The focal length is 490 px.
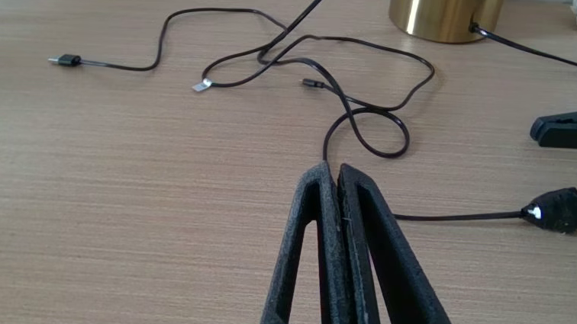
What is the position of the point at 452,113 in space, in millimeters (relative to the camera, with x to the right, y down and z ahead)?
(147, -43, 445)

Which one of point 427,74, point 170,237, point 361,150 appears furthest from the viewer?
point 427,74

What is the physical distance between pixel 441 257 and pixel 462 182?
78mm

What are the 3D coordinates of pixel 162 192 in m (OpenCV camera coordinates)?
(-0.094, 0.023, 0.370)

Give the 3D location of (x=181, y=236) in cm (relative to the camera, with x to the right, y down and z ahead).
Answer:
(-7.4, 5.1, 34.0)

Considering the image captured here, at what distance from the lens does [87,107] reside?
0.44 meters

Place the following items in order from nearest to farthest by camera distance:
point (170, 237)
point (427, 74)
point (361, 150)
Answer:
point (170, 237) → point (361, 150) → point (427, 74)

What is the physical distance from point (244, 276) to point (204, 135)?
146 millimetres

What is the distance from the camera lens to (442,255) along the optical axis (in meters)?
0.34

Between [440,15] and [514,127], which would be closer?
[514,127]

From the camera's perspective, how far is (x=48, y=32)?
535 mm

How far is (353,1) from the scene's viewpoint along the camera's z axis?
0.60 meters

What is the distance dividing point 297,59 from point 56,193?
0.26 meters

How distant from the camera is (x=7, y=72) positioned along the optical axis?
48.2cm

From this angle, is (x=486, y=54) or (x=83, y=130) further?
(x=486, y=54)

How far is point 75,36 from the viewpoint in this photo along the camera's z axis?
0.53 m

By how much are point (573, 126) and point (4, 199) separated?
1.487 ft

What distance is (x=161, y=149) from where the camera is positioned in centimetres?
40.5

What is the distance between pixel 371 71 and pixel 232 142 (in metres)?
0.17

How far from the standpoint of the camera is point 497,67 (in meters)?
0.50

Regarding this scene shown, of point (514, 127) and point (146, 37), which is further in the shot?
point (146, 37)

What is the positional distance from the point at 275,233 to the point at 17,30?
389 mm

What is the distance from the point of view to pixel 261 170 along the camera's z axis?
1.274 ft
